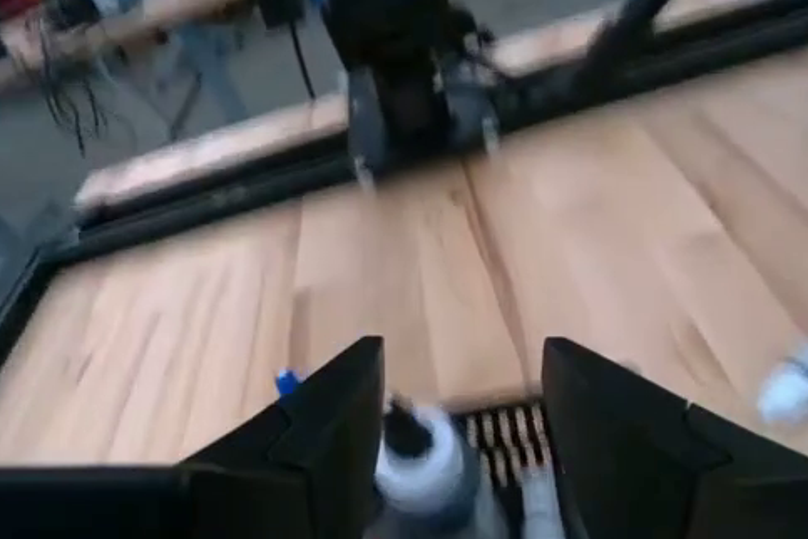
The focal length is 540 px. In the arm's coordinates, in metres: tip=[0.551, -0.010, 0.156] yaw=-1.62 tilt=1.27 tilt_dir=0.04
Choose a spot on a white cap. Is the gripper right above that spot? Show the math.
White cap: pixel (790, 399)
Going straight down, the gripper lands: below the image
Error right in the image ≈ 0.114 m
Error up in the image ≈ 0.072 m
Image right, in the arm's axes = (cos(yaw), sin(yaw)) = (cos(-1.62), sin(-1.62)) = (-0.049, -0.999)
Image up, in the arm's axes = (-sin(yaw), cos(yaw)) = (0.999, -0.049)
Move = error right × image right + error up × image up = 0.114 × (-0.049, -0.999) + 0.072 × (0.999, -0.049) = (0.066, -0.117) m
Target = tip + move = (0.551, -0.010) + (0.066, -0.117) = (0.617, -0.127) m
Distance to move = √(0.066² + (-0.117)²) = 0.134 m
Lined up (within 0.02 m)? 0.134 ≥ 0.02, so no
